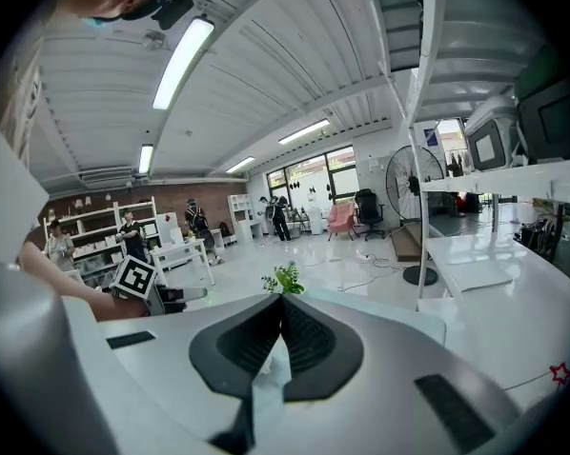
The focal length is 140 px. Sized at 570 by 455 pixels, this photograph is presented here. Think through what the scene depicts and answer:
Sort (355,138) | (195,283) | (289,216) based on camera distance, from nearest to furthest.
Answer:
(195,283)
(355,138)
(289,216)

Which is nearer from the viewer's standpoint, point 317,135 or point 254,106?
point 254,106

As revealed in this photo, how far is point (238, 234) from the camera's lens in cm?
508.3

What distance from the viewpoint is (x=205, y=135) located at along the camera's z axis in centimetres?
251.6

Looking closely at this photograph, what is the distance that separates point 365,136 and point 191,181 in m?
5.340

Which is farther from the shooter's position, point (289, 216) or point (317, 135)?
point (289, 216)

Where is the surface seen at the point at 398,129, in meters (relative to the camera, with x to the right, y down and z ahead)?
(2.800, -2.373, 2.550)

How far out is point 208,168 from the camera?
403.5 cm

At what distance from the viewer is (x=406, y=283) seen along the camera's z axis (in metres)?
1.304

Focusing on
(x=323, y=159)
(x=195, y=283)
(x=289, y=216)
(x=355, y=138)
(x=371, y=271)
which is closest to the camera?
(x=371, y=271)

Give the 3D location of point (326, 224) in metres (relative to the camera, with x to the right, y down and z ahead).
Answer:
(1.291, -0.101, 4.385)

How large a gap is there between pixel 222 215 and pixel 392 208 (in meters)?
5.180

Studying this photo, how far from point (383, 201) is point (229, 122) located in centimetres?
383.3

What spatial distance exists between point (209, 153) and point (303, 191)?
310.8cm

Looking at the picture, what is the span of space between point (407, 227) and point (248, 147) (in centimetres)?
413.4

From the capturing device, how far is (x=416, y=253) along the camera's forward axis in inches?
63.89

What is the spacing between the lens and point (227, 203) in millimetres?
5063

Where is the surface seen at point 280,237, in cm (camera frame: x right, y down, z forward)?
(-13.0, 30.5, 435.2)

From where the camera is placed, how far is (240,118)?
7.517ft

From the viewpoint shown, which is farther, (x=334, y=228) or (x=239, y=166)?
(x=239, y=166)

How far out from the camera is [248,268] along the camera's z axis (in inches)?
106.64

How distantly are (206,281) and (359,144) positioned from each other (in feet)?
15.714

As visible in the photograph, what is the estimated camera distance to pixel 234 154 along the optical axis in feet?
11.472
